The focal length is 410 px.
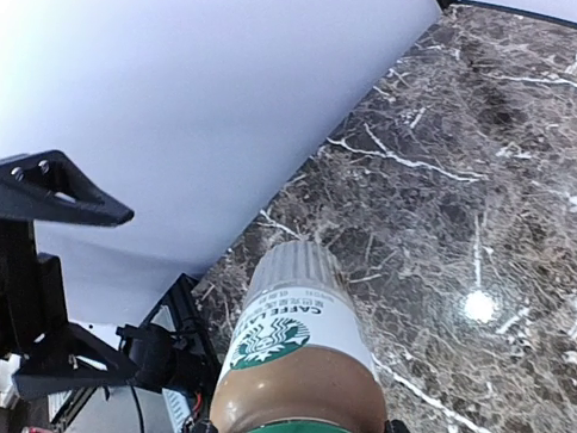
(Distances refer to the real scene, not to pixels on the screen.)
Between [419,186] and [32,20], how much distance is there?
0.558 meters

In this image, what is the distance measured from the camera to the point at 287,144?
69.2cm

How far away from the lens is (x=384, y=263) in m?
0.471

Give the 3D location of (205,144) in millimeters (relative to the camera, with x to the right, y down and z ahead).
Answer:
(-131, -113, 631)

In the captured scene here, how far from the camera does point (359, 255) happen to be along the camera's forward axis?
50.1cm

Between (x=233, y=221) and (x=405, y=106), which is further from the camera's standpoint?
(x=233, y=221)

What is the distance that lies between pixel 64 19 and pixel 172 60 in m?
0.168

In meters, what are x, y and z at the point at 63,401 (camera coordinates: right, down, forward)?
(-0.555, 0.445, 0.827)

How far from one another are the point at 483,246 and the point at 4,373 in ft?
4.514

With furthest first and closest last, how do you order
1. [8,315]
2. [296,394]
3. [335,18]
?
[335,18]
[8,315]
[296,394]

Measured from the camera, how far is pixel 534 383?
0.976ft

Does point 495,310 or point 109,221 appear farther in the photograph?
point 495,310

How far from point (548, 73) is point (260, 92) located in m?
0.427

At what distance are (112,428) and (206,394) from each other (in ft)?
0.955

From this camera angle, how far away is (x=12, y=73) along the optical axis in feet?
1.485

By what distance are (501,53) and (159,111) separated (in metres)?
0.508

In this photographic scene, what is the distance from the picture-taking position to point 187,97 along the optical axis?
58.4 centimetres

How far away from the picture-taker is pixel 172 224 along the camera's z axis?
0.671 meters

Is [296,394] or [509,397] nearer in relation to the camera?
[296,394]

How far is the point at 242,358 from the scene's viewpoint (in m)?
0.110

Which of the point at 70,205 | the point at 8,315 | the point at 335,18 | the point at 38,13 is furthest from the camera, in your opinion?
the point at 335,18

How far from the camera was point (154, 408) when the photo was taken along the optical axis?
1.985 feet

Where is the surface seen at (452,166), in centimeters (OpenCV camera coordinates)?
(20.1, -6.3, 47.4)
